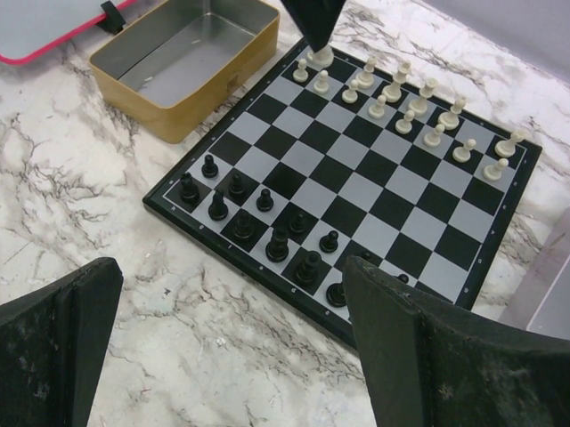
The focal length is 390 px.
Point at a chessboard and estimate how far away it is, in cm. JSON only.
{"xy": [326, 177], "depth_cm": 36.4}
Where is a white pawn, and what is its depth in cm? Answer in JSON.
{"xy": [462, 150], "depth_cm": 37.2}
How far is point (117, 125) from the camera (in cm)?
41.2
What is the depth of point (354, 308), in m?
0.14
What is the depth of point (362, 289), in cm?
12.6
